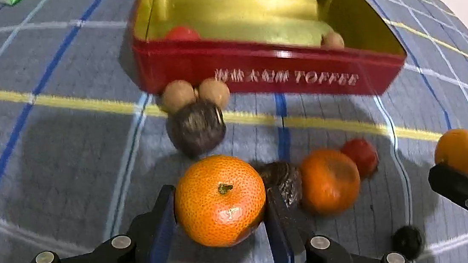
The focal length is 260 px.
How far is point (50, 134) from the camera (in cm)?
16.9
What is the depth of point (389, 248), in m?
0.140
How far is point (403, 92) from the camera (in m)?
0.233
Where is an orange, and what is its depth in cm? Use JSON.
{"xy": [221, 192], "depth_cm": 10.1}
